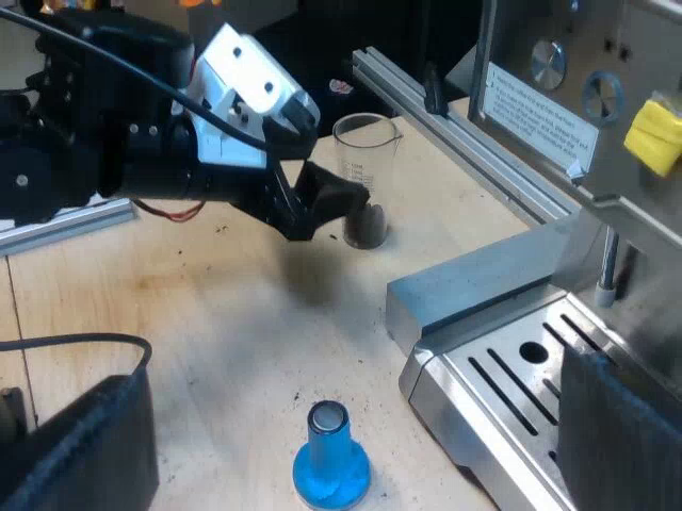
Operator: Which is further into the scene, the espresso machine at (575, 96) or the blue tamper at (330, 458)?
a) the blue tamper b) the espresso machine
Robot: a) the blue tamper
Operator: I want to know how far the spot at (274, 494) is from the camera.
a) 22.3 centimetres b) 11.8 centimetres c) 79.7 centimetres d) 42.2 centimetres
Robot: d) 42.2 centimetres
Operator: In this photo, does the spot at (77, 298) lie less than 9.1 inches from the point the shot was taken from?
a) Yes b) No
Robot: b) No
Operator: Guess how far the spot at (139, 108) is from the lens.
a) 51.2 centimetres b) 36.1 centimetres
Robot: b) 36.1 centimetres
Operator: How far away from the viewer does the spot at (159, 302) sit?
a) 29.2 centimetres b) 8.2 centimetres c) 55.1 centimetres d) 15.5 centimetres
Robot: c) 55.1 centimetres
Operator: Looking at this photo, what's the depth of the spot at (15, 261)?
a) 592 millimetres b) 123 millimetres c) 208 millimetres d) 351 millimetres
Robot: a) 592 millimetres
